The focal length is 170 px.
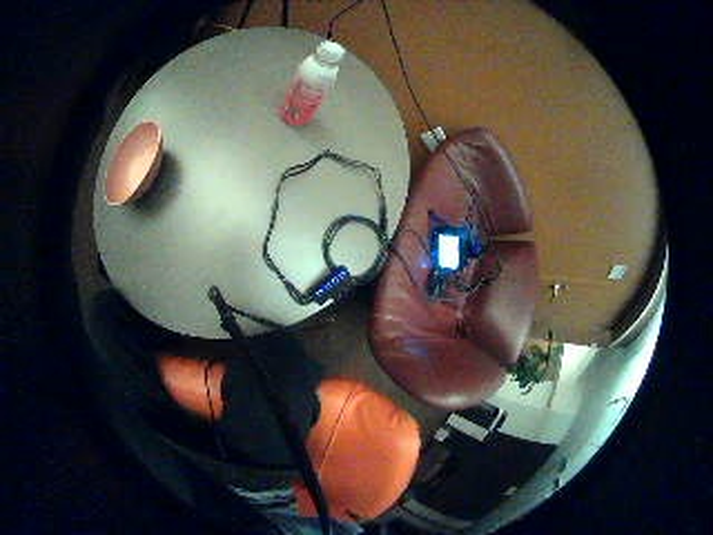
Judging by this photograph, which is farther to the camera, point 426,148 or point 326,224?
point 426,148

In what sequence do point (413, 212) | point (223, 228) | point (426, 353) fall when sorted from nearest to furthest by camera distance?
point (223, 228)
point (426, 353)
point (413, 212)

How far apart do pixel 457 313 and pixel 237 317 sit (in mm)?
857

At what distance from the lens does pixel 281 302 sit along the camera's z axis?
11.68 inches

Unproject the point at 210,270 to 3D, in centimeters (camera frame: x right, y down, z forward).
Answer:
(-25.4, 2.2, 21.9)

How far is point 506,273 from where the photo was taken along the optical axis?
657mm

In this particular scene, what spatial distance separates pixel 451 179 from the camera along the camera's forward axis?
58.5 cm

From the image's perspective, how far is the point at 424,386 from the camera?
0.25 metres

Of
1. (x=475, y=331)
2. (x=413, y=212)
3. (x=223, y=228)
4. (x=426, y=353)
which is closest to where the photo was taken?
(x=223, y=228)

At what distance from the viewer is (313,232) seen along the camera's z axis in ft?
1.09

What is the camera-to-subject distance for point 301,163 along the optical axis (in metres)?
0.30

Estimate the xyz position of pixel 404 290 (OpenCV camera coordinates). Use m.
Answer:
(0.111, 0.088, 0.429)

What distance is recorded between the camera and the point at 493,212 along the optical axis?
692 mm

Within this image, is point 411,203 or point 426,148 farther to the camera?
point 426,148

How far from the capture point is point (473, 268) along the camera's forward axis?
0.78 metres

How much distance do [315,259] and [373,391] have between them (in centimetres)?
31.9

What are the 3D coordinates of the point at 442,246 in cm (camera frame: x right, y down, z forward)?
(26.0, -3.7, 51.3)

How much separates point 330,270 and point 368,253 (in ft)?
0.36

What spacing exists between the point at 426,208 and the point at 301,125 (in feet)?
1.39

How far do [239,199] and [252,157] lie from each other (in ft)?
0.28

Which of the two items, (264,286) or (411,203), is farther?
(411,203)

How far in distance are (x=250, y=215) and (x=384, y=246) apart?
1.010 ft

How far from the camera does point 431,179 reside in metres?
0.53
